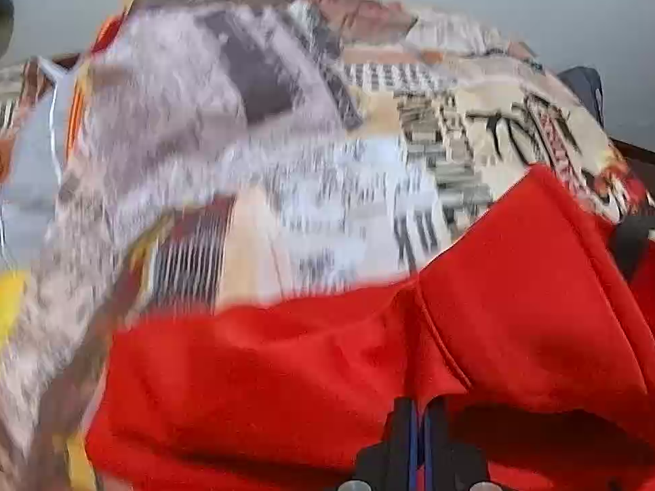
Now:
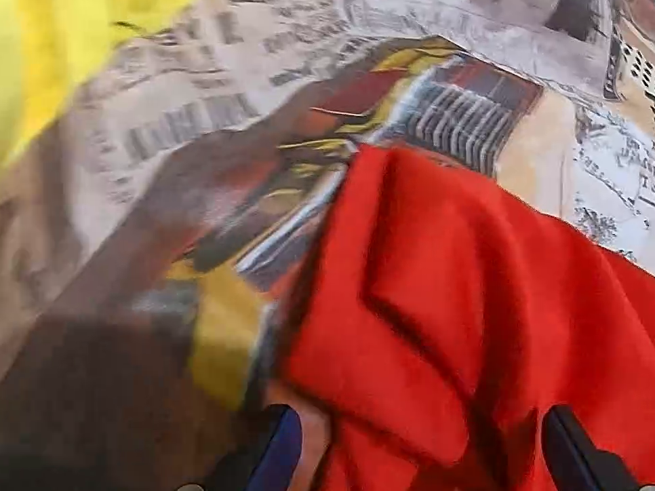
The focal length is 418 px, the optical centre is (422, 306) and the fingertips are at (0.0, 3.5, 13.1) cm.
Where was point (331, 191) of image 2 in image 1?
[105, 372]
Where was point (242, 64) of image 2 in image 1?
[58, 315]
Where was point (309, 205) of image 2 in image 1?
[99, 385]
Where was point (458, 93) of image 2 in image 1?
[178, 249]
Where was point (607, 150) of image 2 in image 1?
[305, 203]
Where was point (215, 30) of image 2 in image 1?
[37, 305]
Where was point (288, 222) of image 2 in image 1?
[93, 398]
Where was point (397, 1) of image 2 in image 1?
[138, 196]
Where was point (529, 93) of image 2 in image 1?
[223, 211]
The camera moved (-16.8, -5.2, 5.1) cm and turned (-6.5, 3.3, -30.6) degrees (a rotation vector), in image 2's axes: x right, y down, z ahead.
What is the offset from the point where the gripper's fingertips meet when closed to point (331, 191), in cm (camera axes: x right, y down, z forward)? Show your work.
In image 1: (105, 372)
Lens distortion: too large to triangulate
Depth by eye ≈ 15.1 cm
Right of the camera ≈ -3.4 cm
Down from the camera ≈ -4.3 cm
From the fingertips = (right, down, depth) − fingertips = (-3.4, -4.3, 15.1) − (0.0, 3.5, 13.1) = (-3.4, -7.8, 2.0) cm
Between the fingers? no
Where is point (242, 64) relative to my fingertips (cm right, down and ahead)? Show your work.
In image 1: (58, 315)
Lens distortion: too large to triangulate
Depth by eye ≈ 15.2 cm
Right of the camera ≈ -8.1 cm
Down from the camera ≈ -10.9 cm
From the fingertips = (right, down, depth) − fingertips = (-8.1, -10.9, 15.2) − (0.0, 3.5, 13.1) = (-8.1, -14.4, 2.1) cm
Between the fingers? no
